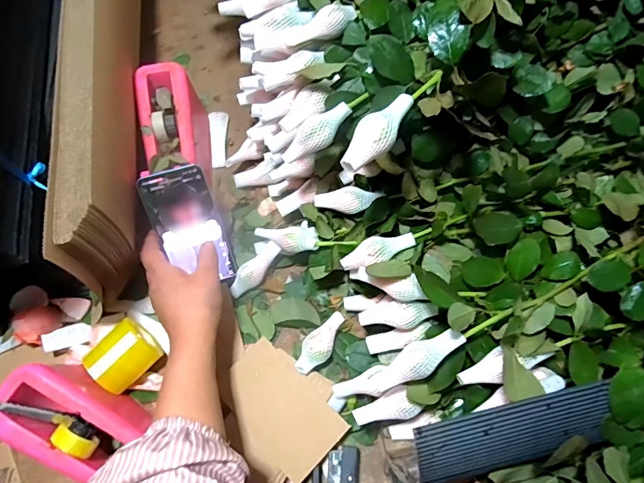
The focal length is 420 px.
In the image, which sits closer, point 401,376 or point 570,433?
point 570,433

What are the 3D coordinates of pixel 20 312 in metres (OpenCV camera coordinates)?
(-0.357, 0.084, 0.503)

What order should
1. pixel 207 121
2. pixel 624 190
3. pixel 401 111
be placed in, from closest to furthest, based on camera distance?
pixel 401 111 < pixel 624 190 < pixel 207 121

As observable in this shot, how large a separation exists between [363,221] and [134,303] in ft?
0.978

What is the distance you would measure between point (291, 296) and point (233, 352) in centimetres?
9.5

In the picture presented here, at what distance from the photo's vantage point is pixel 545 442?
0.292m

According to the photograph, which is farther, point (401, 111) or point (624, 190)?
point (624, 190)

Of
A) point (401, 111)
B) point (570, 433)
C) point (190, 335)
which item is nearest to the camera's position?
point (570, 433)

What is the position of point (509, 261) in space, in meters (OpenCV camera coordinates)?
(0.183, 0.019, 0.415)

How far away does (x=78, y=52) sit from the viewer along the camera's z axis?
0.434m

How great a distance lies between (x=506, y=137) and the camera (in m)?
0.504

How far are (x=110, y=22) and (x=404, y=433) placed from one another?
0.561 metres

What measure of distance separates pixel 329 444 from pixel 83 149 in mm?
379

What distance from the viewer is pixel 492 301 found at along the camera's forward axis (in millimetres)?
407

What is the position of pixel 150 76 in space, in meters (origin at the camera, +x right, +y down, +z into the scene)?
(-0.222, -0.215, 0.551)

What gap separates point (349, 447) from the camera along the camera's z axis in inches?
18.37

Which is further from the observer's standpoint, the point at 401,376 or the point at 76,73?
the point at 76,73

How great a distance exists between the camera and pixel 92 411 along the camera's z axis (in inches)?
16.02

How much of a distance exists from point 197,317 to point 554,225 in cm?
39.4

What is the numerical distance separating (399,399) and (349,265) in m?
0.143

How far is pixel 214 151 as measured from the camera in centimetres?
61.4

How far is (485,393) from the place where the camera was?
14.77 inches

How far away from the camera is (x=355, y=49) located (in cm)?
44.0
